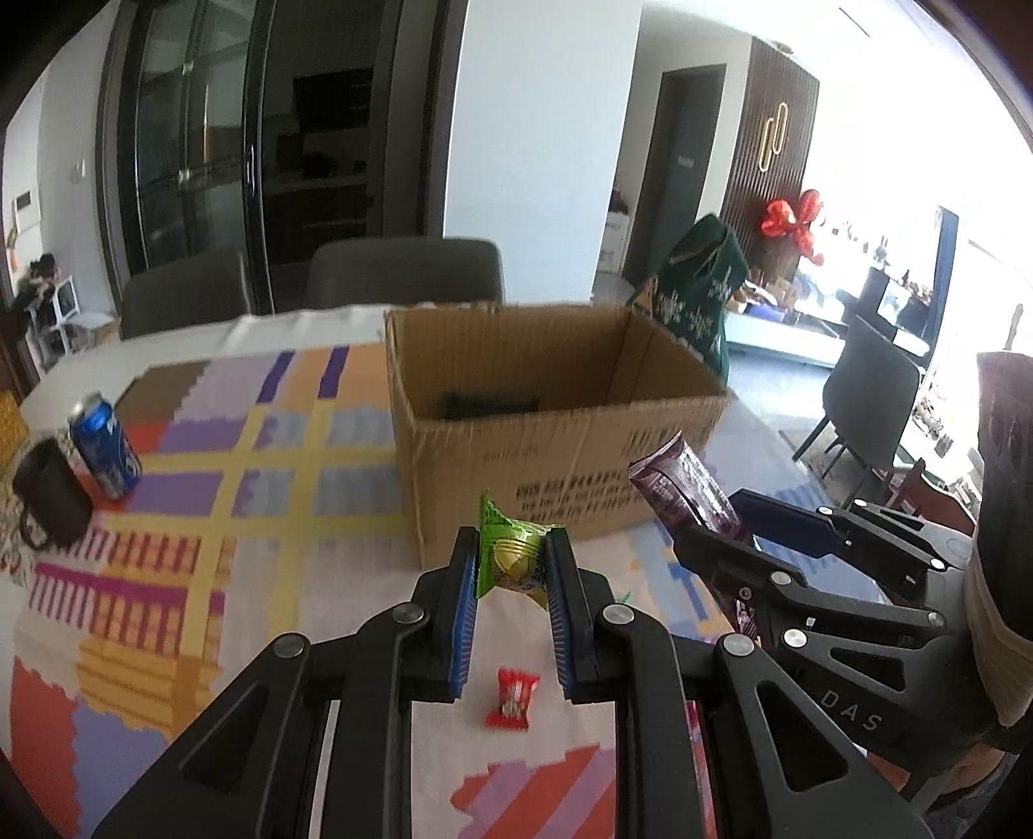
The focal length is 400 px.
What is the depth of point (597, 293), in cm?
296.0
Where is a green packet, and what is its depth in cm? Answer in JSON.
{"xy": [511, 563], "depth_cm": 10.6}
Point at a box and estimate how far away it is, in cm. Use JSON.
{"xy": [611, 383], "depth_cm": 40.8}
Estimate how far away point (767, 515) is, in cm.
14.5
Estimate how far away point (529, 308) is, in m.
0.322
